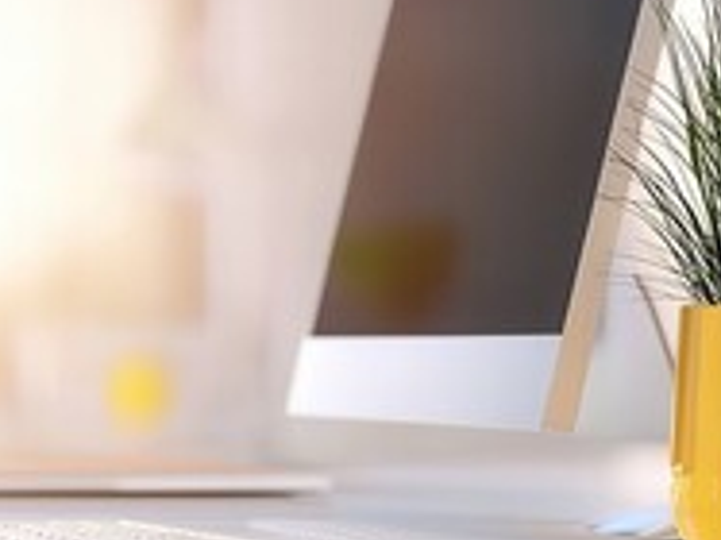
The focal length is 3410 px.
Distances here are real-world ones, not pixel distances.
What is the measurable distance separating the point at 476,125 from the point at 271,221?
6.74ft

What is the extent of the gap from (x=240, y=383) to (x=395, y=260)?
187 cm

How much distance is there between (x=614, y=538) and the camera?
65.5 inches

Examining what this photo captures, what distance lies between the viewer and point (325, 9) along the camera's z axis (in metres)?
3.60

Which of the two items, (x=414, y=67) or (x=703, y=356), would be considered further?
(x=414, y=67)

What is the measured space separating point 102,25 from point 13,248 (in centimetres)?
35

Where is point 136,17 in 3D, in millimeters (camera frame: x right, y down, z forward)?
(-328, -372, 5014)

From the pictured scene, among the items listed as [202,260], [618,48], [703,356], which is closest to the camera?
[703,356]

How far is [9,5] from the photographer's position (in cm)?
501

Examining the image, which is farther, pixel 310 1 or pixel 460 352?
pixel 310 1

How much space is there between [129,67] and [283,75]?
1226 mm

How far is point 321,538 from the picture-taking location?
5.66ft

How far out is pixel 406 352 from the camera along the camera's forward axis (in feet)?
6.33

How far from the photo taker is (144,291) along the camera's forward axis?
16.3 feet

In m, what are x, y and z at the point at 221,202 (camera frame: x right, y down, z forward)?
(-0.18, -0.09, 4.41)

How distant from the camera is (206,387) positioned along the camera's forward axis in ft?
12.6

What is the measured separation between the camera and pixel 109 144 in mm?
5003

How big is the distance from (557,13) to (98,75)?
10.8 feet

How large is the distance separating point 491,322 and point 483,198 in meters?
0.09

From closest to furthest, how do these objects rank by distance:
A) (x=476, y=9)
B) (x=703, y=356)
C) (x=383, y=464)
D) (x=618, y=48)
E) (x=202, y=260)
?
(x=703, y=356), (x=618, y=48), (x=476, y=9), (x=383, y=464), (x=202, y=260)

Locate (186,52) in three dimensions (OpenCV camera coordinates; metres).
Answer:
(-0.25, -0.32, 5.00)

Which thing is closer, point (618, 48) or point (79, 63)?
point (618, 48)

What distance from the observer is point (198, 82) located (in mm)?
4740
